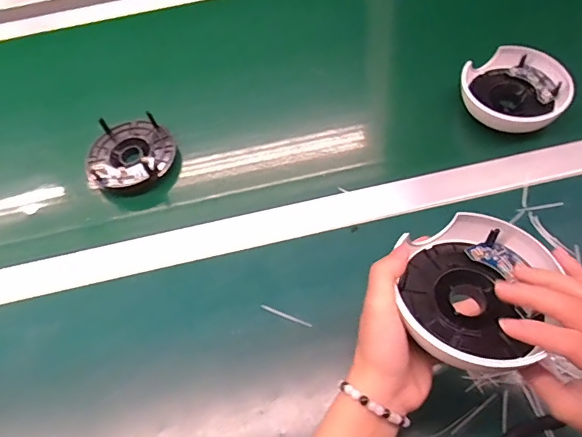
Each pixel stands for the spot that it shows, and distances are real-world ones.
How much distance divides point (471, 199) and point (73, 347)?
43.0 cm

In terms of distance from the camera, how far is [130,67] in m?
1.119

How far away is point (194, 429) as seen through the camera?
39.5 centimetres

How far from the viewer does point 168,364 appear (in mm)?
428

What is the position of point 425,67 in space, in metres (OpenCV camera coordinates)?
(0.283, -0.316, 0.945)

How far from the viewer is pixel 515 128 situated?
0.498 meters

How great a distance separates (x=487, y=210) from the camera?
47.4cm

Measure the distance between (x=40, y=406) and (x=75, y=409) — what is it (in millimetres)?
33

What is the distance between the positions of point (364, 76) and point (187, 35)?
16.66 inches

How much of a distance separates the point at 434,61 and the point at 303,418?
76.3 centimetres

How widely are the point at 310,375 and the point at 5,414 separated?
28.1cm

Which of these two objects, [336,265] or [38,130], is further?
[38,130]

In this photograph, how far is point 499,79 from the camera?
54.8 cm

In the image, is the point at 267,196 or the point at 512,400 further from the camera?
the point at 267,196

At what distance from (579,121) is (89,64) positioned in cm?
102.3

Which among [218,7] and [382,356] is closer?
[382,356]

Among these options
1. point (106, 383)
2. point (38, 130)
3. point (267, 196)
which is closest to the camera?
point (106, 383)

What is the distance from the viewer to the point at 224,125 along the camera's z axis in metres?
1.301

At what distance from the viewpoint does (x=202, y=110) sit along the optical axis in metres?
1.256

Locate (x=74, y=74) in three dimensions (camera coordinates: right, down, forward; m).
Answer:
(-0.503, -0.336, 1.087)

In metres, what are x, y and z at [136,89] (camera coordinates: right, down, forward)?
(-0.383, -0.323, 1.156)

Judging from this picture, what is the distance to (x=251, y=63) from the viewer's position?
114.6cm

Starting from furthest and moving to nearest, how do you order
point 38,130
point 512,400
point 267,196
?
point 38,130 > point 267,196 > point 512,400
